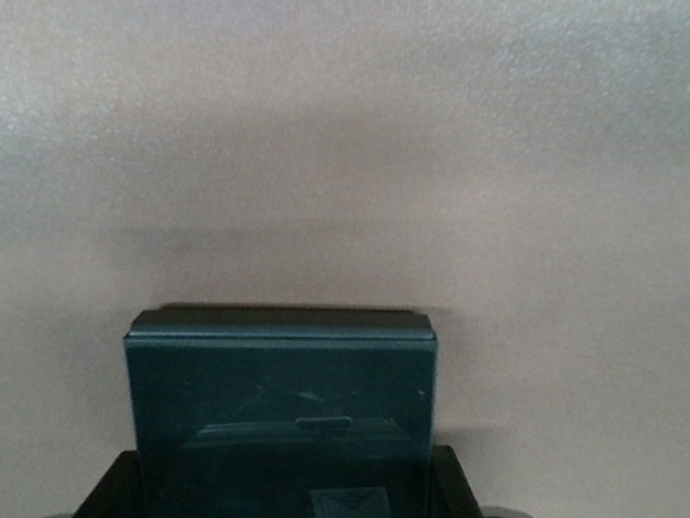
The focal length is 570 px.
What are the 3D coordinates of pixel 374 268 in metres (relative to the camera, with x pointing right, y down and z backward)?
(0.007, 0.002, -0.137)

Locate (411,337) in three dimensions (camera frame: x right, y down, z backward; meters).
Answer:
(0.015, 0.017, -0.127)

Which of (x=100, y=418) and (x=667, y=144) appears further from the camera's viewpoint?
(x=100, y=418)

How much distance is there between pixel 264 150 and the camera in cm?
13.0

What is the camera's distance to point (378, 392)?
5.10 inches

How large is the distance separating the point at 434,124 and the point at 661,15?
0.169ft

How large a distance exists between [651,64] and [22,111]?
0.460 feet

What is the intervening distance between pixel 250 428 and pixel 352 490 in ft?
0.095

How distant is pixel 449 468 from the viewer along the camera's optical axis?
0.451 feet

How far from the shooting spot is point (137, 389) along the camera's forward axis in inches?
5.02

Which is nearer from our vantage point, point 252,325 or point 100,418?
point 252,325

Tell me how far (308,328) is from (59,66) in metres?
0.081

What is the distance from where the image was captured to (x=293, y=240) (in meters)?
0.135

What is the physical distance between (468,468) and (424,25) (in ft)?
0.363

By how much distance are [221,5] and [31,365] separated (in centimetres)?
10.3

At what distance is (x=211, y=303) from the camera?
0.459 ft

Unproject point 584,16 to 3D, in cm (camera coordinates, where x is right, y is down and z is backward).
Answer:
(5.1, -5.1, -12.1)

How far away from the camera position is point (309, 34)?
0.123 meters

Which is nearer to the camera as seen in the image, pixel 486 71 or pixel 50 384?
pixel 486 71

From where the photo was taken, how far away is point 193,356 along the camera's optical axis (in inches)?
4.95

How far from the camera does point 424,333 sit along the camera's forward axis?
12.8cm
